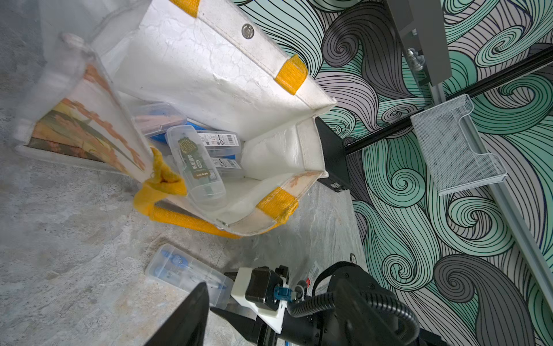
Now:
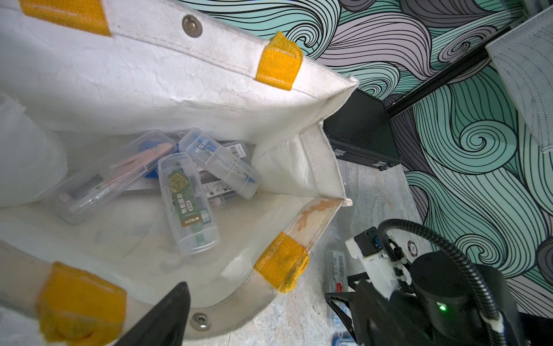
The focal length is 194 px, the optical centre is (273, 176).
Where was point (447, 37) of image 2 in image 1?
[388, 104]
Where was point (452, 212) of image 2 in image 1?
[383, 236]
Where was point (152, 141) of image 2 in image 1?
[164, 111]
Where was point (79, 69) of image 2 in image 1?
[163, 30]
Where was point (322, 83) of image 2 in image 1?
[315, 96]
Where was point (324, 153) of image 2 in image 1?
[313, 139]
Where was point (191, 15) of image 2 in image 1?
[250, 24]
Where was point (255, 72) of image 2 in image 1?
[276, 74]
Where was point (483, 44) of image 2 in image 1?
[409, 115]
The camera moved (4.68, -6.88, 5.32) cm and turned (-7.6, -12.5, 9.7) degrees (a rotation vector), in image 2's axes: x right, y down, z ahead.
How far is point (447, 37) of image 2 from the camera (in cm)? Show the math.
Same point in image 1: (388, 104)
Lens distortion: small, but non-square pixels can throw off triangulation
Depth by eye ≈ 50.8 cm
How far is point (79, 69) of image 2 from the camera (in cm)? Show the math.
Same point in image 1: (163, 30)
Lens distortion: small, but non-square pixels can throw off triangulation
Depth by eye ≈ 13.2 cm
